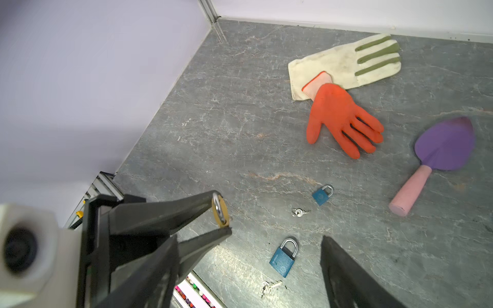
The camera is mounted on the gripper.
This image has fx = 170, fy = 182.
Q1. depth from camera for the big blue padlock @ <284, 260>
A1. About 33.4 centimeters.

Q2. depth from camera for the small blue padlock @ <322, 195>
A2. About 35.3 centimeters.

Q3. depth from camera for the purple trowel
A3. About 31.7 centimeters.

